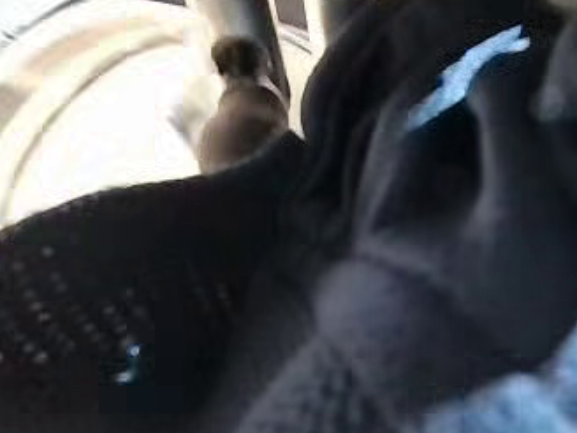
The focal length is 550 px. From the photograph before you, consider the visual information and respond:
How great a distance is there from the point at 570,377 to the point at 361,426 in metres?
0.022

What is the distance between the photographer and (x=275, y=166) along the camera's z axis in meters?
0.083

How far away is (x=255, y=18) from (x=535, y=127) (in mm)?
80

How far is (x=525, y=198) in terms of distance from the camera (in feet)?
0.196

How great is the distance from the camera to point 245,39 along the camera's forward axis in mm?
130

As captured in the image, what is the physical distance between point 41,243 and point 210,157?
55 millimetres

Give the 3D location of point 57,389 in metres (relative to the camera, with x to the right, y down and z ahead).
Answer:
(-0.025, 0.019, 0.063)

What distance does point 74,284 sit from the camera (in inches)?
2.69

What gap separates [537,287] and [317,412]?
0.087 feet

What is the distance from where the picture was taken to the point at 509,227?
58 millimetres

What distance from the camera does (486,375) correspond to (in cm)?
5.2

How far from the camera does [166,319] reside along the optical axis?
0.232ft

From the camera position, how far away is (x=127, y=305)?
70 millimetres

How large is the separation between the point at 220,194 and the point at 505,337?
43 millimetres

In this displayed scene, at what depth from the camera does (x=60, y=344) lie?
66 mm

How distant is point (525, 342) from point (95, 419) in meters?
0.046

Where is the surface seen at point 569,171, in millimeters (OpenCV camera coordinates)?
(32, -5, 60)

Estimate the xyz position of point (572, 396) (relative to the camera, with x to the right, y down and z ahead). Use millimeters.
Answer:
(28, 18, 50)
